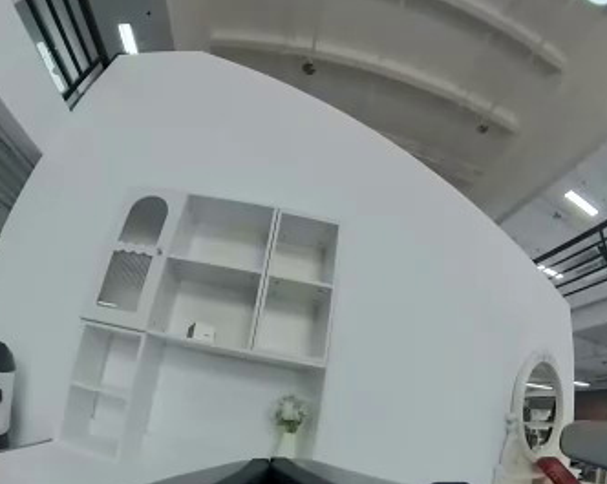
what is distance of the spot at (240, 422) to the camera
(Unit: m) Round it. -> approximately 0.97 m
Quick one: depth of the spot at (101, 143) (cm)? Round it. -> approximately 162 cm
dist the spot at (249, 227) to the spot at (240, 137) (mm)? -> approximately 723 mm
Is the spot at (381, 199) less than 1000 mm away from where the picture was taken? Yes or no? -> no
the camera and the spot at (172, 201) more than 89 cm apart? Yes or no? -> yes
